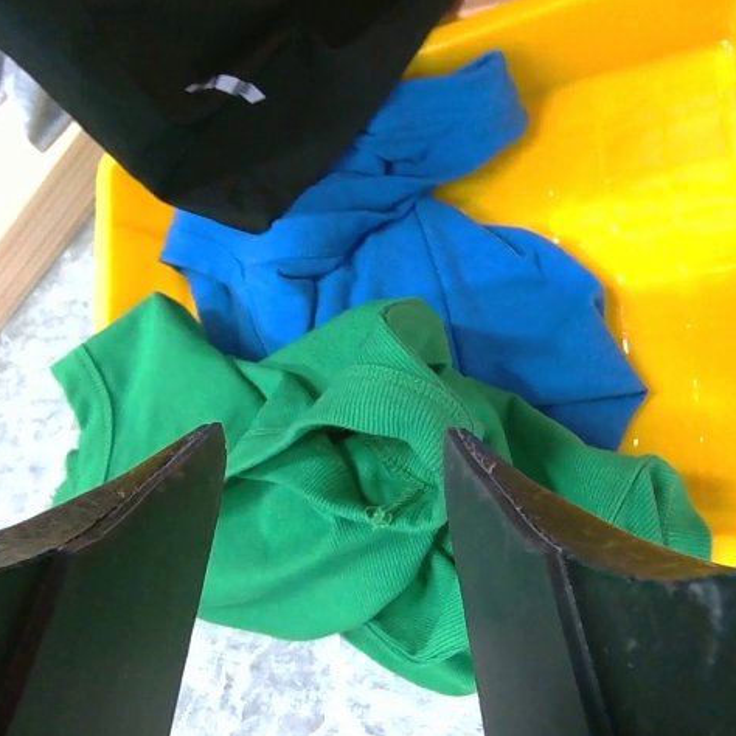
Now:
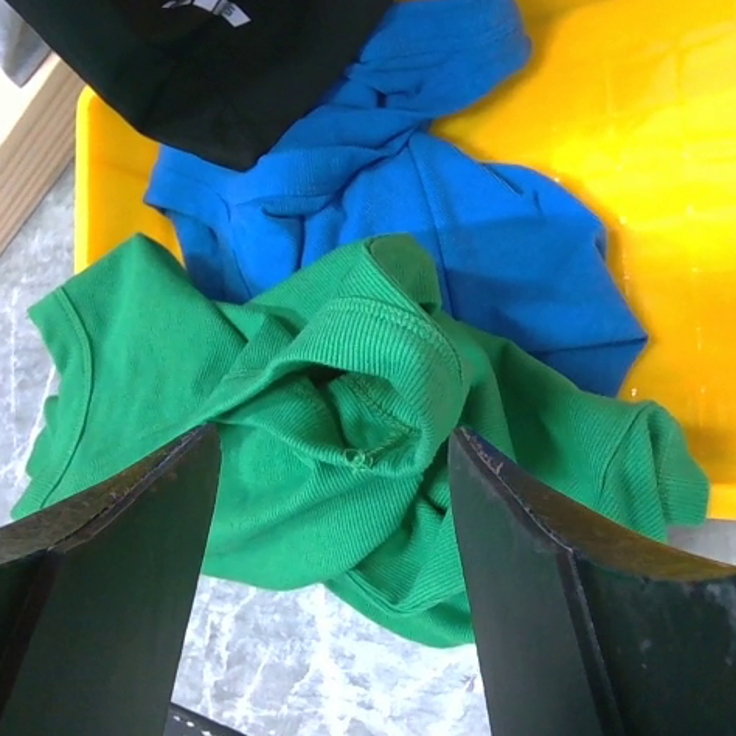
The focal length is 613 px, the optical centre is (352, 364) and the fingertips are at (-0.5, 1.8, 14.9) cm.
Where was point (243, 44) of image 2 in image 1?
[258, 119]
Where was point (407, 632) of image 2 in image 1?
[423, 681]
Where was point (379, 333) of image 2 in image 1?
[398, 398]
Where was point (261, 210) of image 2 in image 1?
[276, 271]
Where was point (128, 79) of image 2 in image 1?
[153, 155]
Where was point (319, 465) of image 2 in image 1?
[338, 520]
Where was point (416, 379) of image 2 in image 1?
[430, 439]
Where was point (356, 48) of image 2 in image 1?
[364, 122]
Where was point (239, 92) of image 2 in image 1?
[255, 162]
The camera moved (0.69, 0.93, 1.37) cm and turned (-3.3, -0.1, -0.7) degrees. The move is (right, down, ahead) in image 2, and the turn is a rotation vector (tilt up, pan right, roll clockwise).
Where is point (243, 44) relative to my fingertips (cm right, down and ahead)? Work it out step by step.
In image 1: (258, 119)
Lens distortion: small
With the camera's turn undone = (258, 119) rotated by (3.3, 0.1, 0.7) degrees = (260, 76)
Disparity in y = 76 - 44 = 32 px
Pixels from centre = 76 - 364 = -288 px
Depth = (focal length × move down - pixels from centre × move ahead) / disparity = (613 × 0.93 - (-288) × 1.37) / 32 = (570.09 - (-394.56)) / 32 = 964.65 / 32 = 30.1 cm
Right of the camera ≈ -5.5 cm
Down from the camera ≈ -15.9 cm
From the fingertips = (right, down, depth) - fingertips = (-5.5, -15.9, 30.1) - (-0.5, 1.8, 14.9) = (-5.0, -17.7, 15.2) cm
Between the fingers? no
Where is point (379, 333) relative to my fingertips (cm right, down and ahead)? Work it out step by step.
In image 1: (398, 398)
Lens distortion: small
With the camera's turn undone = (398, 398) rotated by (3.3, 0.1, 0.7) degrees = (399, 363)
Disparity in y = 363 - 333 = 30 px
Pixels from centre = 363 - 364 = -1 px
Depth = (focal length × move down - pixels from centre × move ahead) / disparity = (613 × 0.93 - (-1) × 1.37) / 30 = (570.09 - (-1.37)) / 30 = 571.46 / 30 = 19.0 cm
Right of the camera = (x - centre x) × depth / focal length = (379 - 352) × 19.0 / 613 = 0.8 cm
Down from the camera = (y - centre y) × depth / focal length = (333 - 364) × 19.0 / 613 = -1.0 cm
From the fingertips = (right, down, depth) - fingertips = (0.8, -1.0, 19.0) - (-0.5, 1.8, 14.9) = (1.3, -2.8, 4.1) cm
Between the fingers? no
